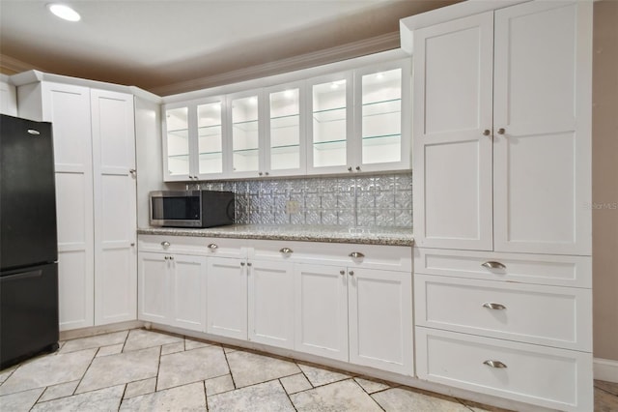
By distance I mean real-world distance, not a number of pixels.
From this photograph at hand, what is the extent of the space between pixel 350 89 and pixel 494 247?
1.45m

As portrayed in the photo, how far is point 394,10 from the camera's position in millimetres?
1949

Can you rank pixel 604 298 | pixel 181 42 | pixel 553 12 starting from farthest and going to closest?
pixel 181 42 > pixel 604 298 > pixel 553 12

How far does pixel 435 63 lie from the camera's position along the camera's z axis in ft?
5.40

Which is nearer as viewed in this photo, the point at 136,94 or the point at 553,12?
the point at 553,12

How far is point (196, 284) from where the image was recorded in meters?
2.34

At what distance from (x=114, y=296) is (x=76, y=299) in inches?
10.4

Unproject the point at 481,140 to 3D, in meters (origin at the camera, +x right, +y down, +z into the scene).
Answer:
(0.94, -0.36, 1.55)

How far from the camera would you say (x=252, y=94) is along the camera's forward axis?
2.51m

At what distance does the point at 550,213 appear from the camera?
56.4 inches

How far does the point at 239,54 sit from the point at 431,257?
7.54 feet

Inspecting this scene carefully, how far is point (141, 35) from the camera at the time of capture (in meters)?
2.19

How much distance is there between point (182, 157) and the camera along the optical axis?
2842mm

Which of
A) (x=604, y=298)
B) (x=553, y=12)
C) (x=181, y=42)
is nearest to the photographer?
(x=553, y=12)

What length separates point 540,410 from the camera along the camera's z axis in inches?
59.1

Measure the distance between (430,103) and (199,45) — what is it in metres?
1.93

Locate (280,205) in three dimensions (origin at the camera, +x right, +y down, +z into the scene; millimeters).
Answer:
(-278, -5, 2758)

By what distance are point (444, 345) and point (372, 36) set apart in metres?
2.28

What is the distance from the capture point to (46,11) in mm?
1896

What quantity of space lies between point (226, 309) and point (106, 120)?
6.45ft

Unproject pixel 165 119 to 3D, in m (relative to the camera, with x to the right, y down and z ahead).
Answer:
(-1.45, -0.88, 2.87)

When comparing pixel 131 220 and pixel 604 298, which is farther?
pixel 131 220

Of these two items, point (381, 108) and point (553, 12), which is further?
point (381, 108)
